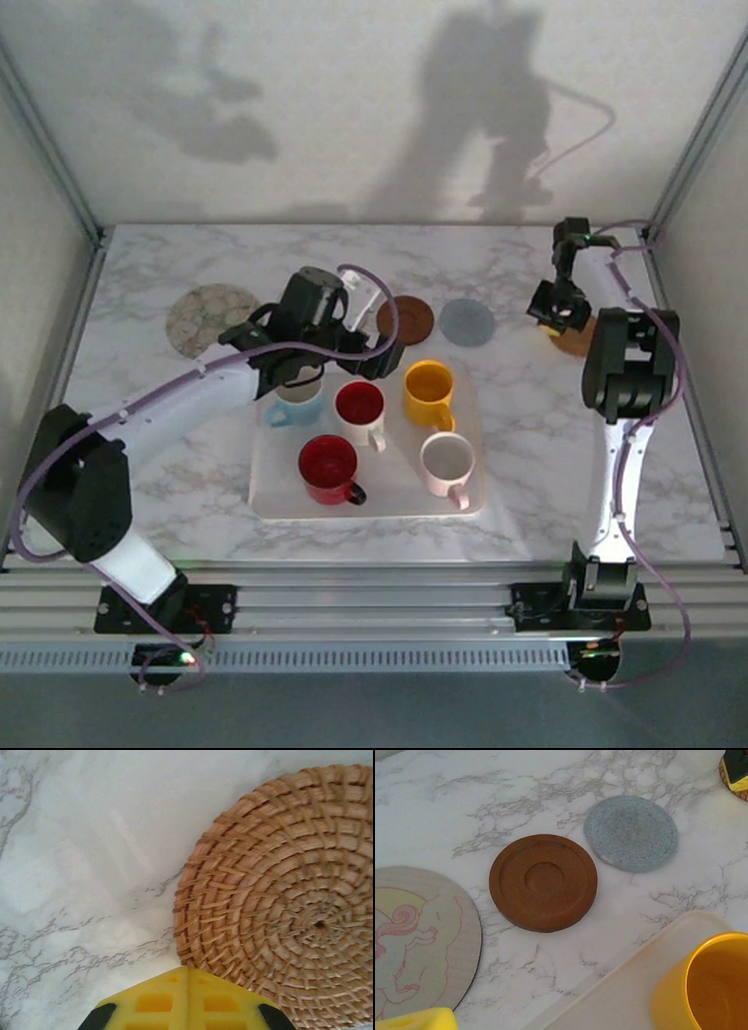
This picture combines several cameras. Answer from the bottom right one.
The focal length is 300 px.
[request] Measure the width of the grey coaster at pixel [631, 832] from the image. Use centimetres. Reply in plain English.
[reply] The real width of the grey coaster at pixel [631, 832] is roughly 11.1 cm.
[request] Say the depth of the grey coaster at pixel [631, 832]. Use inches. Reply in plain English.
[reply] Seen from the camera, the grey coaster at pixel [631, 832] lies at a depth of 13.4 in.
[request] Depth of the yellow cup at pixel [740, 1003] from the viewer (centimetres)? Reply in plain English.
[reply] Seen from the camera, the yellow cup at pixel [740, 1003] lies at a depth of 25.4 cm.
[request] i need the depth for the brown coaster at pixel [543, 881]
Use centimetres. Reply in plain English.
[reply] The camera is separated from the brown coaster at pixel [543, 881] by 30.6 cm.
